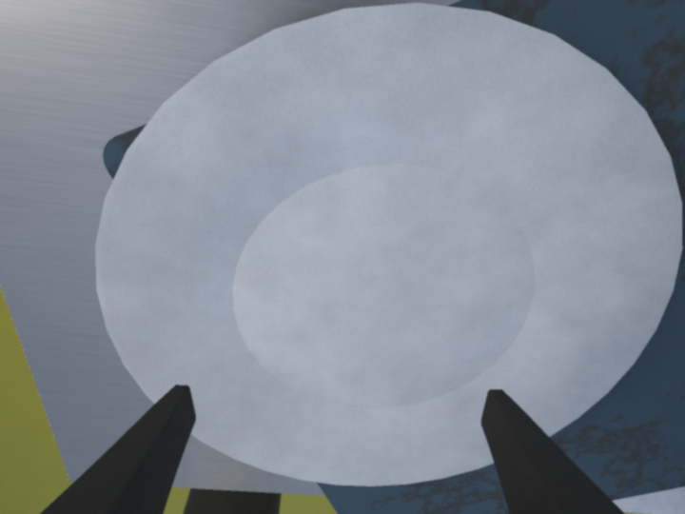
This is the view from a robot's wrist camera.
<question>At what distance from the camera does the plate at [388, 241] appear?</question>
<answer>0.177 m</answer>
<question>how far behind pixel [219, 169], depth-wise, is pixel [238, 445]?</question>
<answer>0.077 m</answer>
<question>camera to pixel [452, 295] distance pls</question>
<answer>0.193 m</answer>
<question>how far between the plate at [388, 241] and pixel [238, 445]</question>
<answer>0.149 m</answer>
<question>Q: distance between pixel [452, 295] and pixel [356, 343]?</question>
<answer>0.055 m</answer>
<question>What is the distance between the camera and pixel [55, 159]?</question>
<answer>0.160 m</answer>
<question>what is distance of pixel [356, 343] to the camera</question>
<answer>0.208 m</answer>
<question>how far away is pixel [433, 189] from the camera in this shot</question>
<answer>0.166 m</answer>
